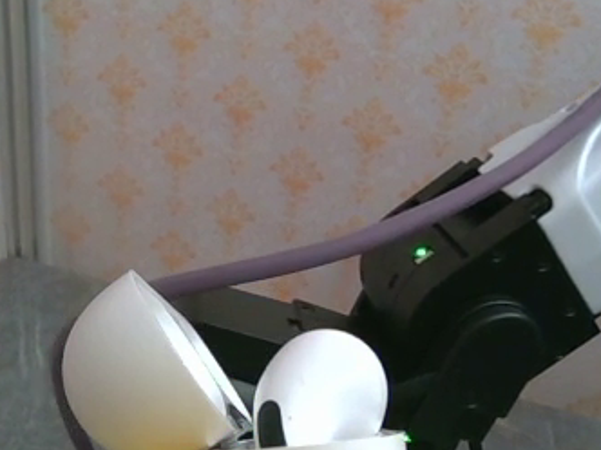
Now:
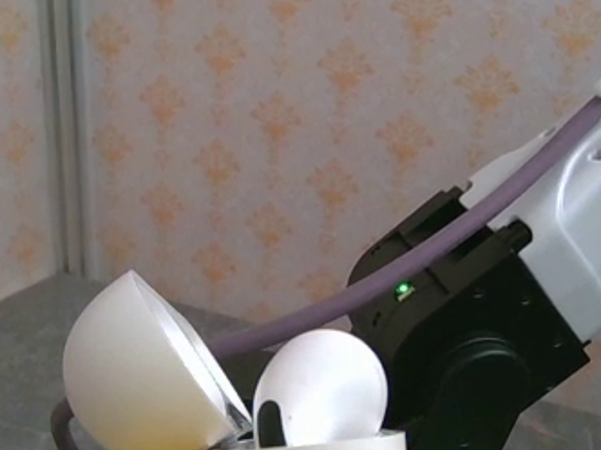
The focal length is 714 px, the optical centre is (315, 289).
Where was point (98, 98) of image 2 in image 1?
[54, 76]
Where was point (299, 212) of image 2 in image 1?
[262, 199]
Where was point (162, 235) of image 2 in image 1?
[119, 220]
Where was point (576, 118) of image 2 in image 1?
moved
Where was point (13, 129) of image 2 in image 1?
out of view
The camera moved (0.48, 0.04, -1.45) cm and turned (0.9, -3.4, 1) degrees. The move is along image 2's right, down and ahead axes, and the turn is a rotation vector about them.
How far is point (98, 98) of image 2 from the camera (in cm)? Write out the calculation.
Same point in image 1: (54, 76)
Lens distortion: small
Corrected for the turn = (54, 76) rotated by (-0.9, 3.4, -1) degrees = (99, 96)
Shift in y = 96 - 98 = -2 px, too small to triangulate
Estimated depth ≈ 83.2 cm
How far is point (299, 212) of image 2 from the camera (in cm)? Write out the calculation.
Same point in image 1: (262, 199)
Lens distortion: small
Corrected for the turn = (262, 199) rotated by (-0.9, 3.4, -1) degrees = (303, 211)
Shift in x = 303 - 299 = 4 px, too small to triangulate
Estimated depth ≈ 78.8 cm
